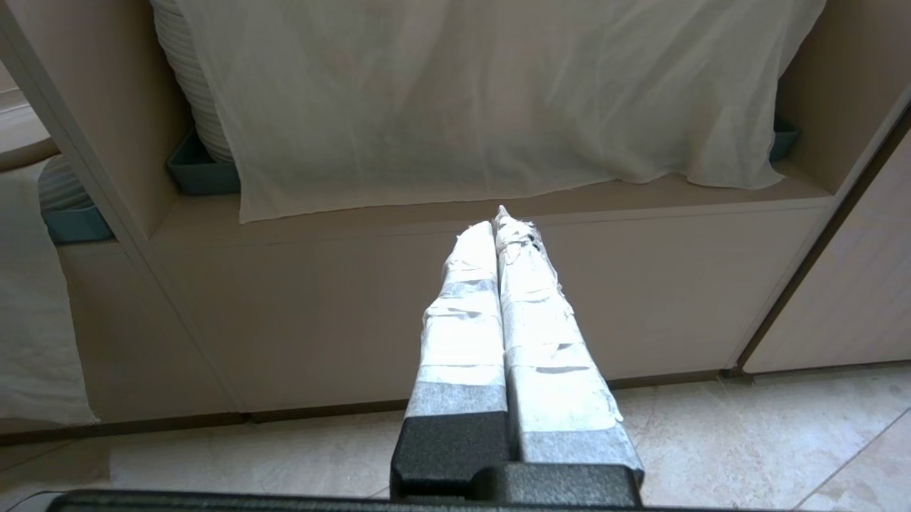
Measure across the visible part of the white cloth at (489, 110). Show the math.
Physical span: about 64.6 cm
Edge pixels: (218, 110), (773, 110)
Apparent span = 773 - 218 = 555 px
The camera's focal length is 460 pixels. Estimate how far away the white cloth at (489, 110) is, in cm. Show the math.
Distance = focal length * physical span / apparent span = 460 * 64.6 / 555 = 53.5 cm
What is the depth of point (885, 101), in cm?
49.3
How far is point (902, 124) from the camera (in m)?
0.50
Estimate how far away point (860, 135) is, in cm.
52.2
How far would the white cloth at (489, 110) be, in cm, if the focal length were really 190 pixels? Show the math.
Distance = focal length * physical span / apparent span = 190 * 64.6 / 555 = 22.1 cm
